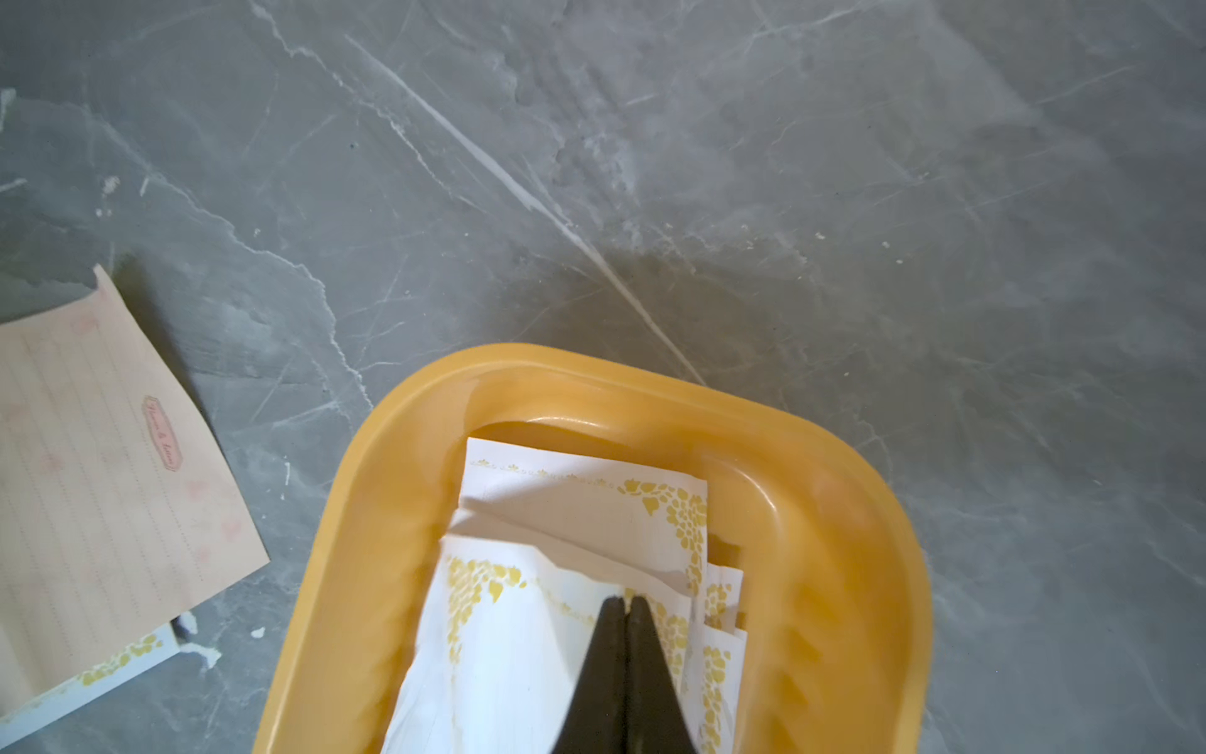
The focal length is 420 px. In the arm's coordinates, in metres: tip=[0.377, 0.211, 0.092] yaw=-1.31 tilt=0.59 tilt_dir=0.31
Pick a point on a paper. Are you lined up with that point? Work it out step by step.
Paper: at (127, 529)
Spot straight below the gripper: (625, 536)
Offset right in the picture ≈ -0.213 m
Offset up in the picture ≈ 0.001 m
Picture right, in the arm's axes = (cos(yaw), sin(yaw)) = (cos(-1.31), sin(-1.31)) = (0.258, -0.966)
Picture up, in the arm's axes = (-sin(yaw), cos(yaw)) = (0.966, 0.258)
Move = offset right · picture right + offset up · picture up = -0.213 · (0.258, -0.966) + 0.001 · (0.966, 0.258) = (-0.054, 0.206) m
Goal = tip + move = (0.377, 0.211) + (-0.054, 0.206) = (0.323, 0.417) m
Length of the move = √((-0.054)² + 0.206²) = 0.213 m
Lined up (within 0.02 m)? 0.213 ≥ 0.02, so no
